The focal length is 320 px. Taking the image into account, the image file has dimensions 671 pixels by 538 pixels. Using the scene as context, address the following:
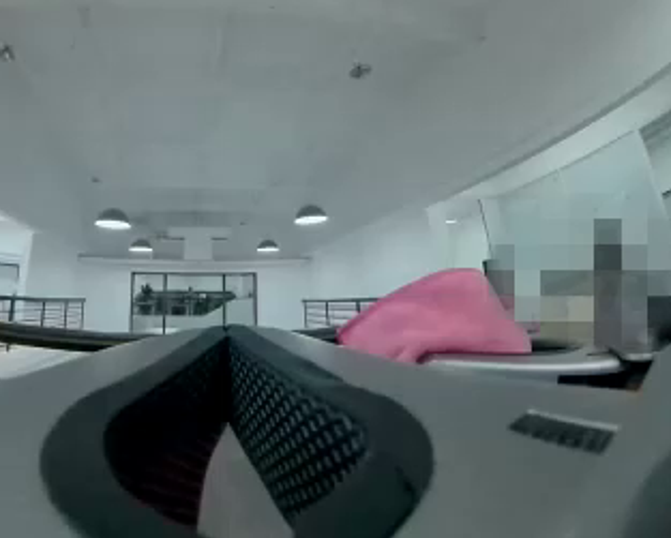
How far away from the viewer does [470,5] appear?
8.563 feet

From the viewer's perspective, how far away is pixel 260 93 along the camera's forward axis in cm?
343.1

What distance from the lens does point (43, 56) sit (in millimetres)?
1899

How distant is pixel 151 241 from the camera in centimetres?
618.4

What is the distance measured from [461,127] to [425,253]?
2120 millimetres

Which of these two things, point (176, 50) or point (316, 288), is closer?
point (176, 50)

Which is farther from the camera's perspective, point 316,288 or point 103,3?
point 316,288

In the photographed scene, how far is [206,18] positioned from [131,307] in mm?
5925

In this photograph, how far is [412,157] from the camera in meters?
4.53

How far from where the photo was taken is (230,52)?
8.747 ft

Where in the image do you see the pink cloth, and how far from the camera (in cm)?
(431, 314), 21.4 cm

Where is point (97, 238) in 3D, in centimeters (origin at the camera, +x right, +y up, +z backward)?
(-515.8, 37.7, -593.1)

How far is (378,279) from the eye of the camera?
6.39m

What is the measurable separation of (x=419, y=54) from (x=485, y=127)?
43.68 inches

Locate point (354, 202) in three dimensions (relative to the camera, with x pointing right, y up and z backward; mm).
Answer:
(378, 1189, -6000)

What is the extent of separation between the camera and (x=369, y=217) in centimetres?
572.8

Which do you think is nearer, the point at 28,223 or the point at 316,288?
the point at 28,223

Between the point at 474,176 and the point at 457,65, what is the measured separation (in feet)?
4.43
